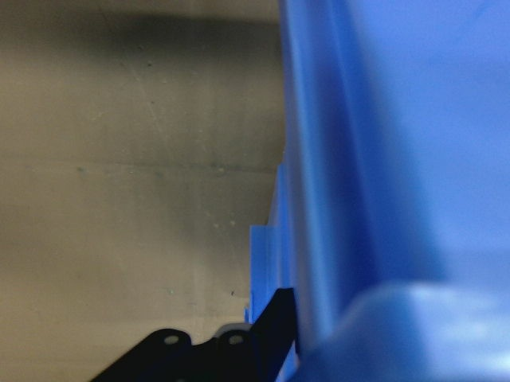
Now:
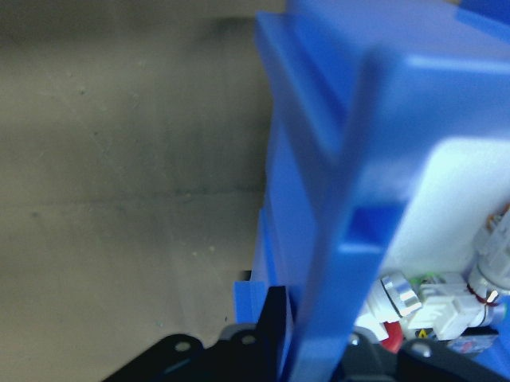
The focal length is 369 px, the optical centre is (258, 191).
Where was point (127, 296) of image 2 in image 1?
[146, 259]
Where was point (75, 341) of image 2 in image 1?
[87, 298]
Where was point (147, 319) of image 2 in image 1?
[160, 285]
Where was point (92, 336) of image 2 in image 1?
[105, 295]
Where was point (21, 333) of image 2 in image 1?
[38, 284]
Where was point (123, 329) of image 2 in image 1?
[135, 292]
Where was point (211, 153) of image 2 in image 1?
[249, 134]
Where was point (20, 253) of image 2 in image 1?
[58, 205]
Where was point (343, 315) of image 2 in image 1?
moved
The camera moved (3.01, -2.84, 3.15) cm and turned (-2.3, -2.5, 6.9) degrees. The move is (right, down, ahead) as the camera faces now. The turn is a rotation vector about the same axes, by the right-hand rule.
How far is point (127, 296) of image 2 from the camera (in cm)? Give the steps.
Same point in image 1: (146, 259)
Lens distortion: small
With the camera's turn undone = (146, 259) rotated by (2.3, 2.5, -6.9) degrees = (172, 255)
Disparity in x = 172 - 127 = 45 px
Pixels from centre = 172 - 258 = -86 px
Depth = (focal length × move right - pixels from centre × move ahead) / disparity = (369 × 3.01 - (-86) × 3.15) / 45 = (1110.69 - (-270.9)) / 45 = 1381.59 / 45 = 30.7 cm
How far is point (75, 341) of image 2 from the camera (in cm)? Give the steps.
Same point in image 1: (87, 298)
Lens distortion: small
With the camera's turn undone = (87, 298) rotated by (2.3, 2.5, -6.9) degrees = (121, 299)
Disparity in x = 121 - 75 = 46 px
Pixels from centre = 121 - 258 = -137 px
Depth = (focal length × move right - pixels from centre × move ahead) / disparity = (369 × 3.01 - (-137) × 3.15) / 46 = (1110.69 - (-431.55)) / 46 = 1542.24 / 46 = 33.5 cm
